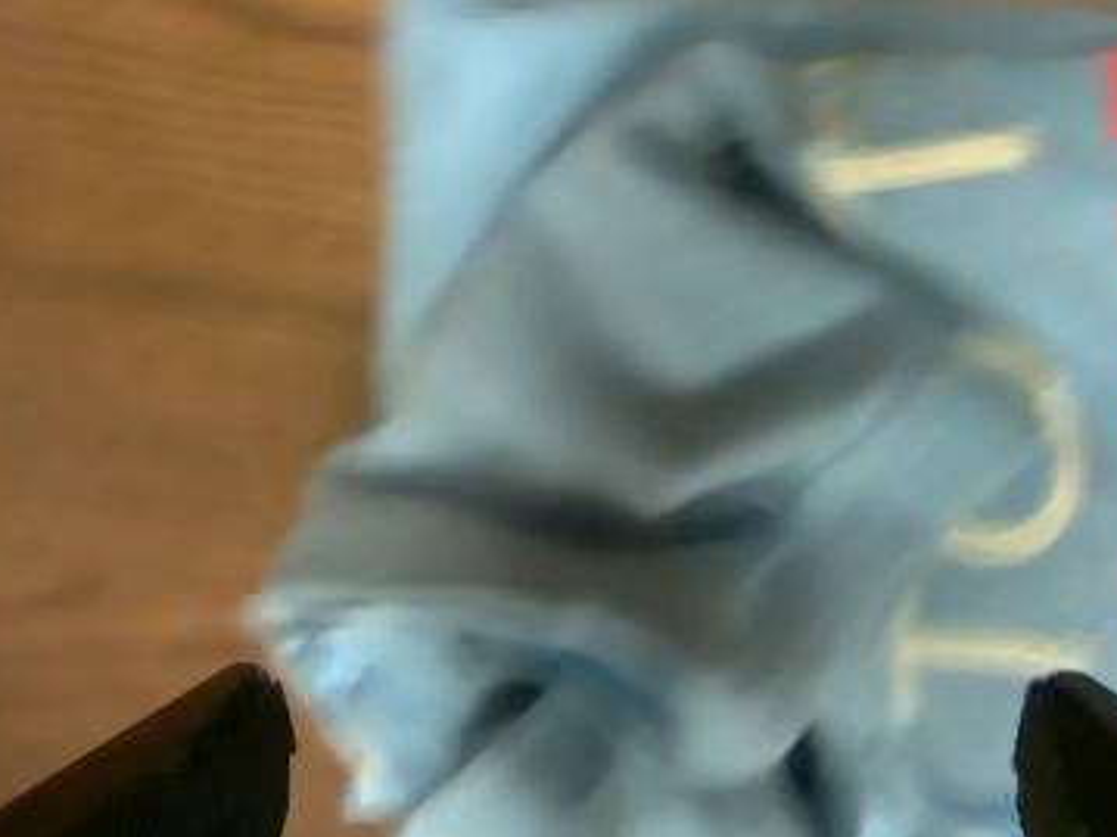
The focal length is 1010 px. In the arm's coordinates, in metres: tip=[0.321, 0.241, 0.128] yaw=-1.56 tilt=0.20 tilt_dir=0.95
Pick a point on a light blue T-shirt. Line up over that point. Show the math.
Light blue T-shirt: pixel (847, 331)
Spot straight below the gripper: (735, 398)
Gap right in the image: about 0.019 m
Gap up in the image: about 0.011 m
Image right, in the arm's axes = (cos(yaw), sin(yaw)) = (cos(-1.56), sin(-1.56)) = (0.011, -1.000)
Image up, in the arm's axes = (-sin(yaw), cos(yaw)) = (1.000, 0.011)
Move = gap right * image right + gap up * image up = 0.019 * (0.011, -1.000) + 0.011 * (1.000, 0.011) = (0.011, -0.019) m
Target = tip + move = (0.321, 0.241) + (0.011, -0.019) = (0.332, 0.222) m
Distance to move = sqrt(0.011^2 + (-0.019)^2) = 0.022 m
Lined up already (within 0.02 m)? 0.022 >= 0.02, so no
